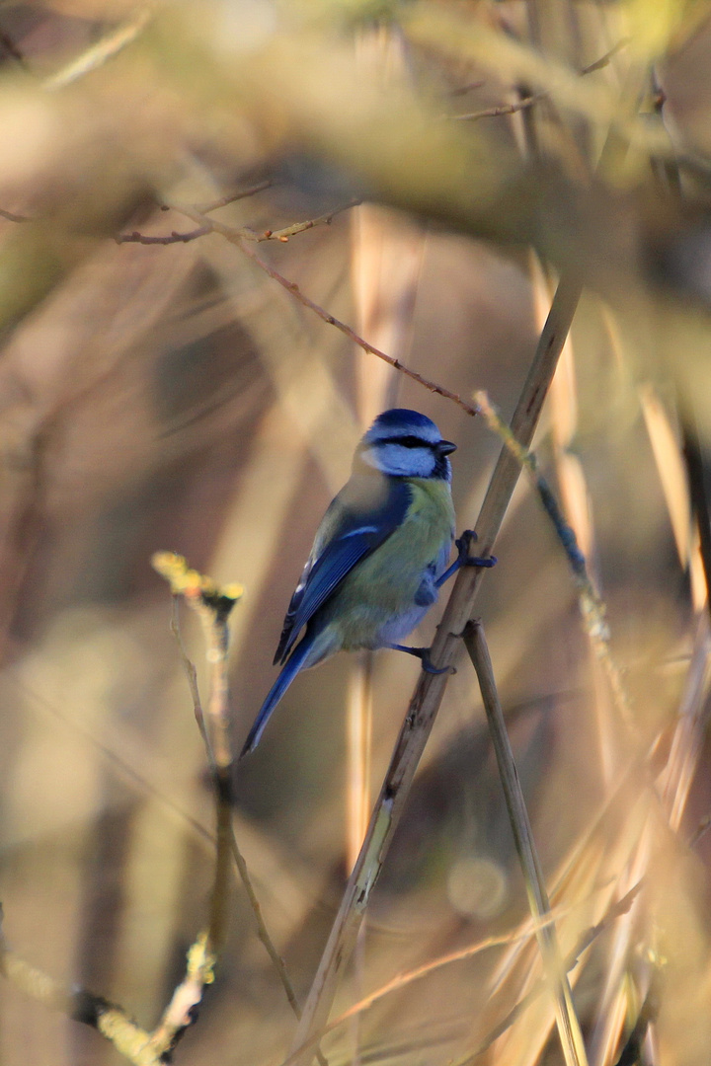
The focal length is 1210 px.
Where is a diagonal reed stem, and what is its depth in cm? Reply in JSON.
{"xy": [436, 682], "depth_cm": 37.2}
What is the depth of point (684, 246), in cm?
26.0
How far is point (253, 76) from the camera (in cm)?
29.9
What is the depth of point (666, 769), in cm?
35.5
